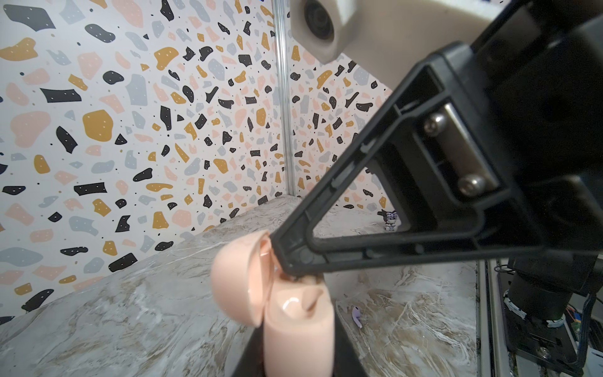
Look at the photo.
1. Going by depth from the camera, is pixel (439,90) the nearer one relative to the lavender earbud located at (357,316)?
Yes.
2. Going by depth from the camera, is pixel (495,164) the nearer one relative to pixel (323,45)?
Yes.
3. Going by depth from the camera, is pixel (99,37) the nearer one relative to pixel (465,363)?
No.
4. Going by depth from the camera, is pixel (470,341) the nearer one relative to pixel (487,48)?
No.
